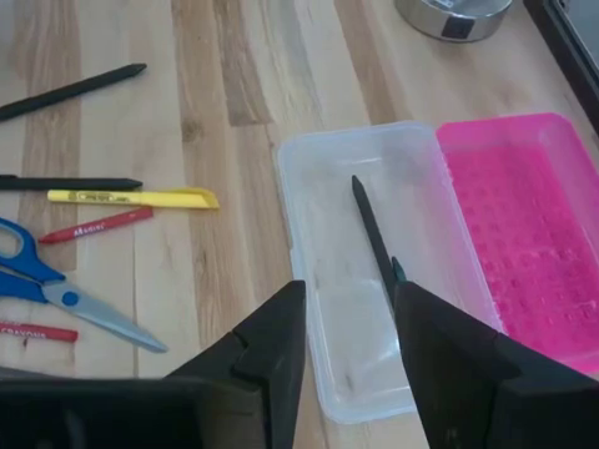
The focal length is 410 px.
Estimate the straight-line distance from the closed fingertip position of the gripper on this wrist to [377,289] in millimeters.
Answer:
218

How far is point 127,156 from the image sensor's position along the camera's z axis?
359mm

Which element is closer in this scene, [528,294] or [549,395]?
[549,395]

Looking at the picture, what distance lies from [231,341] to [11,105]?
406 millimetres

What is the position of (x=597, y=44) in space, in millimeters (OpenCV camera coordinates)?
(320, -194, 424)

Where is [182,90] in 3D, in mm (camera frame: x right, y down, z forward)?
(-111, -128, 390)

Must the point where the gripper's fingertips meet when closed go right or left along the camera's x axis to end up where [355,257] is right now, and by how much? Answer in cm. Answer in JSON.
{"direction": "right", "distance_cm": 3.1}

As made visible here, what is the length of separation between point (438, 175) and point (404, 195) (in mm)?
36

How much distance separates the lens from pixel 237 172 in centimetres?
35.7

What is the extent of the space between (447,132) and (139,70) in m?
0.293

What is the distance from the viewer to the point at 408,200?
0.350m

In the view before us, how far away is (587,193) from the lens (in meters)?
0.343

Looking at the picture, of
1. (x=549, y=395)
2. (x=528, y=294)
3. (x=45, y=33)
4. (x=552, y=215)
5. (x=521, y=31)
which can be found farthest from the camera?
(x=521, y=31)

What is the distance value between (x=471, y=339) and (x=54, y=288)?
31.7cm

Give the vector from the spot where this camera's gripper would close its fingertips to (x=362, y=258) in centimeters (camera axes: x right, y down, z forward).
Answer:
(3.7, 0.9, 22.0)

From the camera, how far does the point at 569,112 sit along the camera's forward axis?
403mm

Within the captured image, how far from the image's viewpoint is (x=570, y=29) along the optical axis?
431 millimetres

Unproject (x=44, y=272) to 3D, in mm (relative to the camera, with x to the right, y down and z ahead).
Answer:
(-190, 36, 307)

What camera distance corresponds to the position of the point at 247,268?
0.323m

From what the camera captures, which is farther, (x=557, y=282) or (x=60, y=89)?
(x=60, y=89)

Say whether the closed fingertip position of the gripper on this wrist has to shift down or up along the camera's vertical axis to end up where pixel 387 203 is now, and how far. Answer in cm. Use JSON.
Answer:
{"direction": "up", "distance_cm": 3.7}

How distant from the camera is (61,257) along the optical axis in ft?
1.048

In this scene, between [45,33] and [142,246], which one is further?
[45,33]

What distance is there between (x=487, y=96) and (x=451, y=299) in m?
0.222

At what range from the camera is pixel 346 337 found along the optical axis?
0.303 m

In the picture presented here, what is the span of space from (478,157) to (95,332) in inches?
13.84

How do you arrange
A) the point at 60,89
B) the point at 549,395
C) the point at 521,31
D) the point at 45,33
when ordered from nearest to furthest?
the point at 549,395 → the point at 60,89 → the point at 45,33 → the point at 521,31
